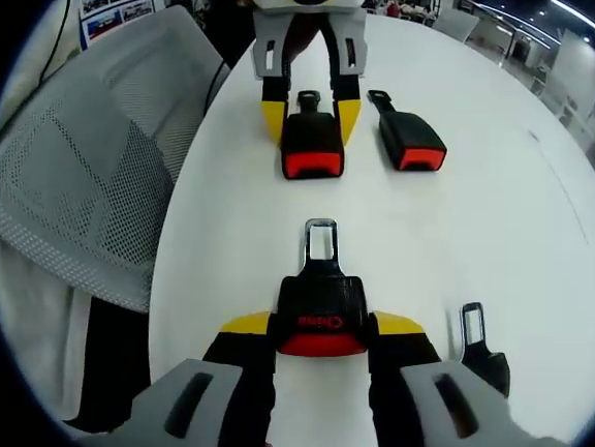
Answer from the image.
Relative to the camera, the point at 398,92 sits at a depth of 27cm.
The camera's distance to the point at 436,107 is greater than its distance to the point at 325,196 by 8cm.
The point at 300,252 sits 15cm from the camera.
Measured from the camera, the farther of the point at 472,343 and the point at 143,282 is the point at 143,282.
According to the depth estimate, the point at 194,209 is 18cm from the camera.
